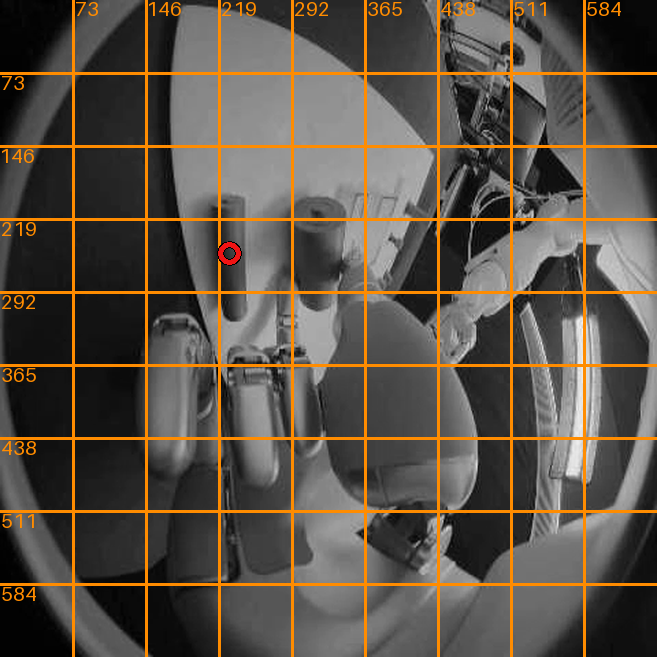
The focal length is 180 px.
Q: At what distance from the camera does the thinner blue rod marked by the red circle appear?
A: ~7.3 cm
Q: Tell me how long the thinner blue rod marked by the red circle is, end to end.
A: ~5.0 cm
